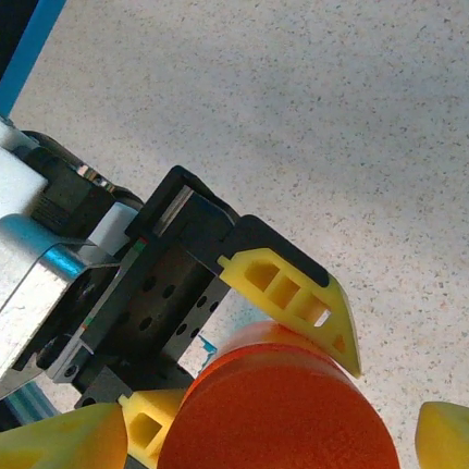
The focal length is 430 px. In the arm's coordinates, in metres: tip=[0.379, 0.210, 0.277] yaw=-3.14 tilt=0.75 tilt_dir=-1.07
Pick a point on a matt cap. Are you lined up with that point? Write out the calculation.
Matt cap: pixel (279, 435)
Spot straight below the gripper: (270, 423)
Gap right in the image ~ 0.005 m
Gap up in the image ~ -0.001 m
Image right, in the arm's axes = (cos(yaw), sin(yaw)) = (cos(-3.14), sin(-3.14)) = (-1.000, -0.002)
Image up, in the arm's axes = (-sin(yaw), cos(yaw)) = (0.002, -1.000)
Move = gap right * image right + gap up * image up = 0.005 * (-1.000, -0.002) + (-0.001) * (0.002, -1.000) = (-0.005, 0.001) m
Target = tip + move = (0.379, 0.210) + (-0.005, 0.001) = (0.374, 0.211) m
Length of the move = sqrt((-0.005)**2 + 0.001**2) = 0.005 m
Lined up (within 0.02 m)? 0.005 < 0.02, so yes
